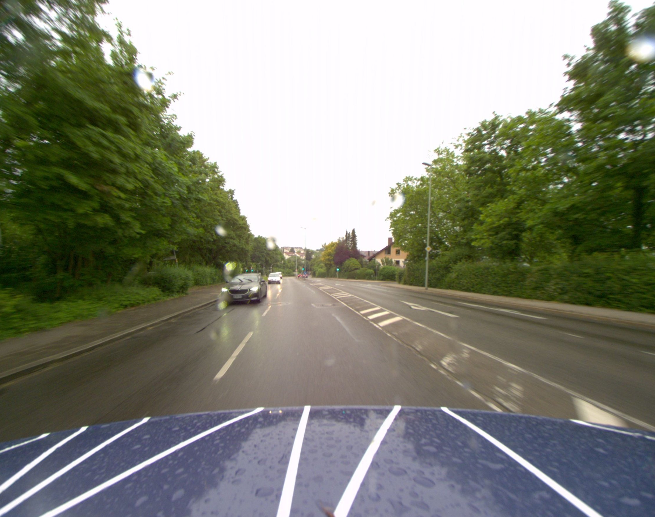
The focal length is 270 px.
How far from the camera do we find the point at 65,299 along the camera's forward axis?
9780mm

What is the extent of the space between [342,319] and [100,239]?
8.28 metres

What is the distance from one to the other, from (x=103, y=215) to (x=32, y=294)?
4090 millimetres

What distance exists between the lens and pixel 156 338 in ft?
21.6

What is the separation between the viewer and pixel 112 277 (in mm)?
12760

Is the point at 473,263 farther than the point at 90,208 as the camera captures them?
Yes

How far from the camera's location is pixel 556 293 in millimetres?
13127

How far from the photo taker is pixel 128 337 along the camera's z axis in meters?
6.50

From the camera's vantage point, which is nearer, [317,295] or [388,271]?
[317,295]

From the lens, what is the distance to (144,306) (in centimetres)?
1100

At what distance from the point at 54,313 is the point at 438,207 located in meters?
24.9

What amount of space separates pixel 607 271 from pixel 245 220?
102 ft

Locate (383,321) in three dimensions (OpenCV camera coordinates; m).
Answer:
(1.76, 2.02, 8.58)

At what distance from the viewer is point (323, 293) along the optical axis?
1955cm

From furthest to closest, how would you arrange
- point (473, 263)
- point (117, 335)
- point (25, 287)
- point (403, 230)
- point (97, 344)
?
1. point (403, 230)
2. point (473, 263)
3. point (25, 287)
4. point (117, 335)
5. point (97, 344)

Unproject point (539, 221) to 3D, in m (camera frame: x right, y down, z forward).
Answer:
(9.70, -1.65, 13.22)

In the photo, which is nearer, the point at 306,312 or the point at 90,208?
the point at 90,208

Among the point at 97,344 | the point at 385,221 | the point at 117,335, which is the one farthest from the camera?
the point at 385,221

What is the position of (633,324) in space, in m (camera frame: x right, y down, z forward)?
(9.47, 2.07, 8.94)

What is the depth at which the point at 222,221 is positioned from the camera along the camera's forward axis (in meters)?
23.6

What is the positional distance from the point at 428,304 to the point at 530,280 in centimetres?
532

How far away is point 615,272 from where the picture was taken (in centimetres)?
1080

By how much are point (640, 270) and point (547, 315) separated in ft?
9.94
